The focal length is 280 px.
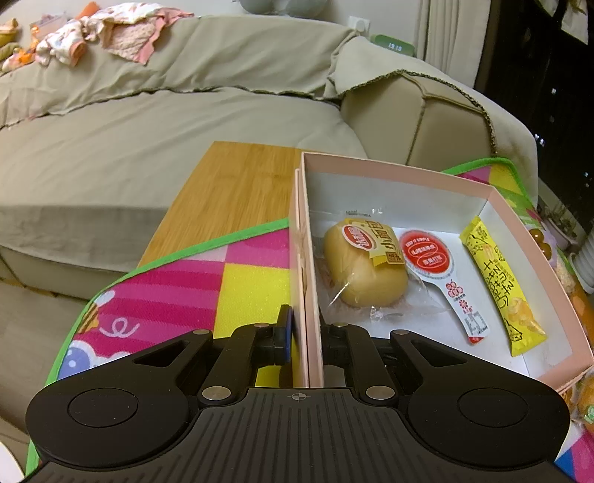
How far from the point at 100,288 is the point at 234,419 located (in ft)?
2.083

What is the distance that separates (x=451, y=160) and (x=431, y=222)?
19.1cm

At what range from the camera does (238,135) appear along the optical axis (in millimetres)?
514

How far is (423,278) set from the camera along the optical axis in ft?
0.626

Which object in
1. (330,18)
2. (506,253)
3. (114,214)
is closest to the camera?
(506,253)

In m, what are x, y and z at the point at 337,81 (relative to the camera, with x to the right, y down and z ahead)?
(0.104, -0.428, 0.635)

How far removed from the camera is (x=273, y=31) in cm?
68.0

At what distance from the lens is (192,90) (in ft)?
2.512

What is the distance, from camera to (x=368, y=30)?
2.738 feet

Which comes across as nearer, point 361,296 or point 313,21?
point 361,296

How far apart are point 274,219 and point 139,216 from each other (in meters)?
0.271

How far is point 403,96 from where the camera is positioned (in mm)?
364

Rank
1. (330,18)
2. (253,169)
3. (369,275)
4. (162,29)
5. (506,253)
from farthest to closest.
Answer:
(330,18) → (162,29) → (253,169) → (506,253) → (369,275)

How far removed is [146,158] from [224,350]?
1.577 ft

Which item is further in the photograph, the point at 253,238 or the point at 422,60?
the point at 422,60

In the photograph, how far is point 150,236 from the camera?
41.8 cm

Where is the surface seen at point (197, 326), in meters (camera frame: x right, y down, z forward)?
(-0.061, 0.049, 0.156)

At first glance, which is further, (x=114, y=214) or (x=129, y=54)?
(x=129, y=54)

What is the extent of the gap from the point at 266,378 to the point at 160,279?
0.102 m

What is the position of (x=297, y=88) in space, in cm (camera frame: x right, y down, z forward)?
(-0.3, -49.9, 78.5)

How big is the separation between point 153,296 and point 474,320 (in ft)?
0.751

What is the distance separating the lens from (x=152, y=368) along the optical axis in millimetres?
63

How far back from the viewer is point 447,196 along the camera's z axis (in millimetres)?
215
